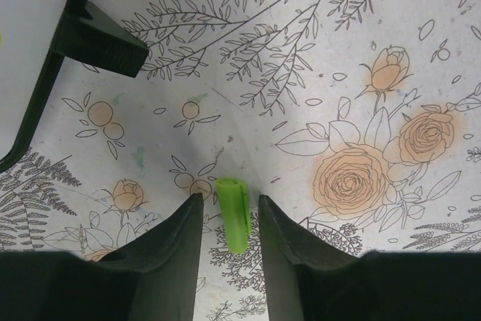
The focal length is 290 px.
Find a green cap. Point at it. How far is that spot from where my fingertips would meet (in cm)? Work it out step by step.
Where the fingertips would meet: pixel (231, 199), depth: about 14.9 cm
Green cap: pixel (236, 224), depth: about 14.8 cm
Forward = object depth - fingertip depth = 14.8 - 14.9 = -0.1 cm
Right of the fingertips: about 0.2 cm
Down from the fingertips: about 1.3 cm
Straight-line distance = sqrt(forward^2 + right^2 + down^2) = sqrt((-0.1)^2 + 0.2^2 + 1.3^2) = 1.3 cm
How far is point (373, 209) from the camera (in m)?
0.154
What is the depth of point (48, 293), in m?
0.031
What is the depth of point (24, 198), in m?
0.152
